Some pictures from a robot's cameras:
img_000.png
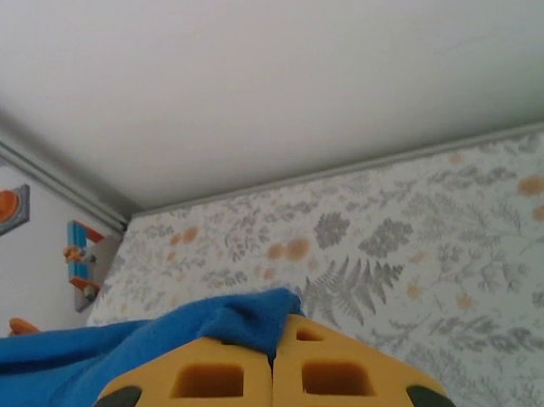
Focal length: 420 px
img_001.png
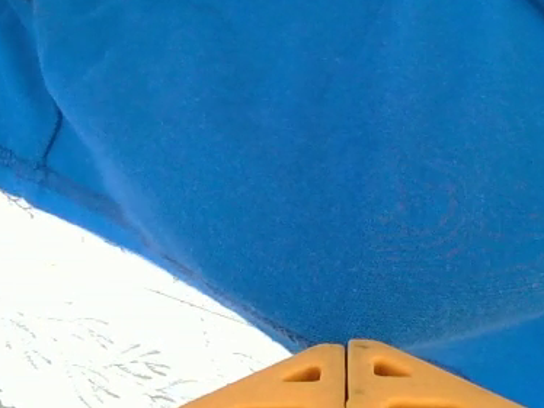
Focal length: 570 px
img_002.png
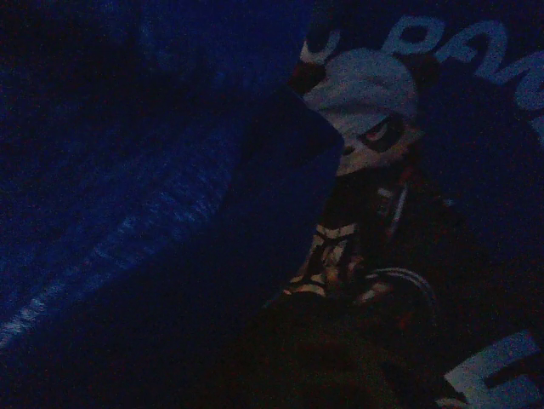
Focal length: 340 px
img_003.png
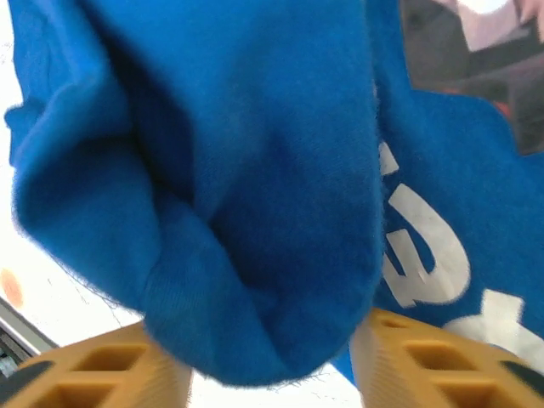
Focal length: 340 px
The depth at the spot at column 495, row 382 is 5.8 cm.
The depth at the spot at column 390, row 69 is 7.5 cm.
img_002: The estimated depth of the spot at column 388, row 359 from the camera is 6.6 cm.
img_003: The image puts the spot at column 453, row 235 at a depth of 7.7 cm.
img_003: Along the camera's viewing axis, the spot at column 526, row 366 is 6.2 cm out.
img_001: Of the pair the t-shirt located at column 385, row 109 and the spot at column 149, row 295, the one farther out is the spot at column 149, row 295.
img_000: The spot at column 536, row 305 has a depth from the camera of 42.4 cm.
